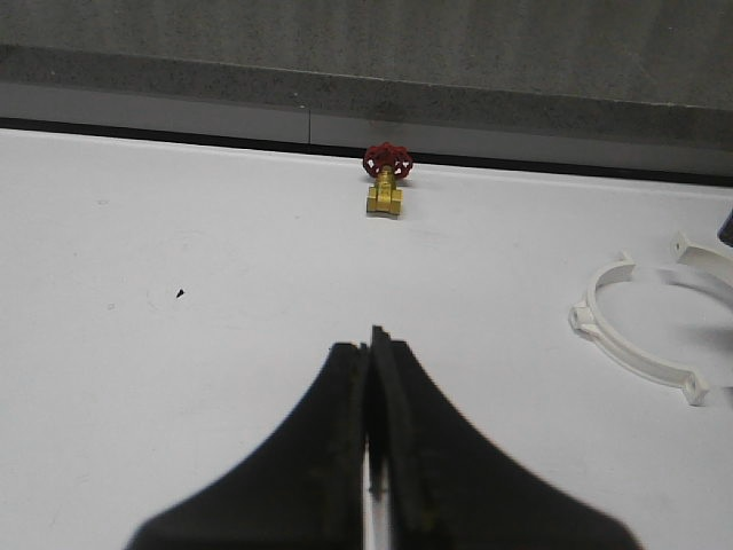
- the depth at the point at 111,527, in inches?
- Its depth is about 12.4in.
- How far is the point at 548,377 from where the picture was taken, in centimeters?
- Roughly 41.9cm from the viewpoint.
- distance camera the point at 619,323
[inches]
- The camera is 18.4in from the point at 619,323.
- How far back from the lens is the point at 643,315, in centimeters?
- Maybe 47.7cm.
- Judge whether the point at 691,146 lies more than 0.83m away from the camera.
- nope
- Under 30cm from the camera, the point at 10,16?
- nope
